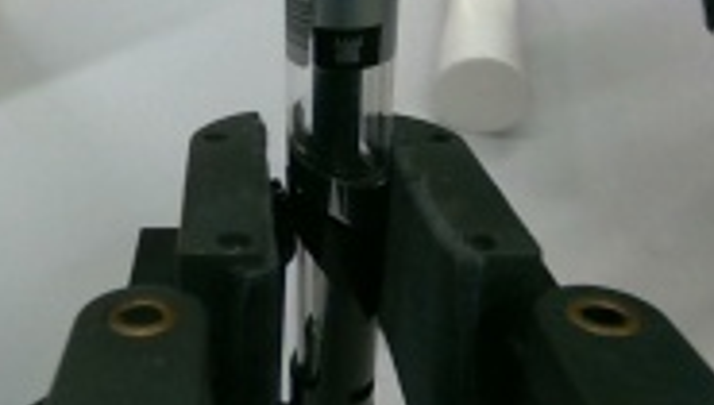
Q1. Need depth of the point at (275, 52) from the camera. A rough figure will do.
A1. 10 inches

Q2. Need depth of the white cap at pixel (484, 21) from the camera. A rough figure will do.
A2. 10 inches

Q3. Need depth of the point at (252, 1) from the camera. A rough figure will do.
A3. 11 inches

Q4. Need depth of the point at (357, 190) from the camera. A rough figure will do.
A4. 3 inches

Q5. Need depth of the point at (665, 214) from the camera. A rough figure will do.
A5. 9 inches

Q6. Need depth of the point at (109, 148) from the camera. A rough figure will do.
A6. 9 inches

